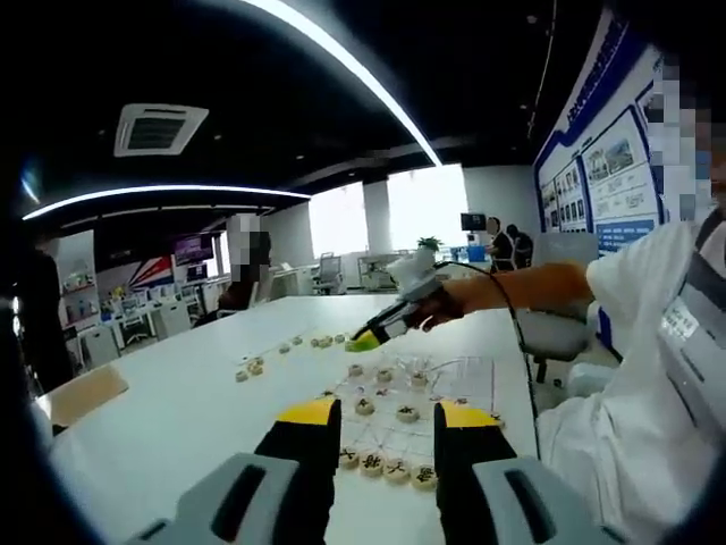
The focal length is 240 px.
Point (287, 186) closer than 11 metres to the lens? Answer yes or no.
Yes
Of point (322, 219) and point (462, 206), which one is farther from the camera?
point (322, 219)
Is point (214, 357) more distant from the camera than 0.8 metres? Answer yes or no.
No
is point (432, 206) behind point (466, 403) depth-wise
Answer yes or no.
Yes
Along the viewing direction, how far away is point (241, 211)? Measure in meters. Leave out the unit.
5.35
What's the as-the-crow-flies distance from point (432, 206) to point (287, 186)? Measure in meters. Leave out the unit.
3.17
